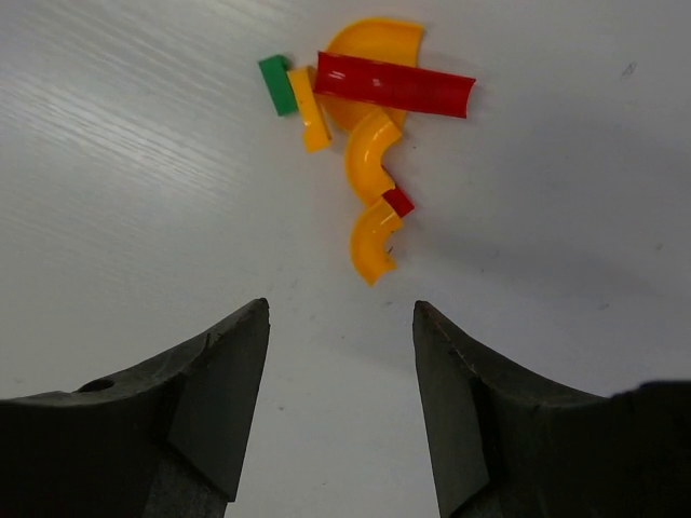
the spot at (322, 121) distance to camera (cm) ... 16.6
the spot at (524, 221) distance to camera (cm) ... 20.9
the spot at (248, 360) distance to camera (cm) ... 12.4
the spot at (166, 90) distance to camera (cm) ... 18.8
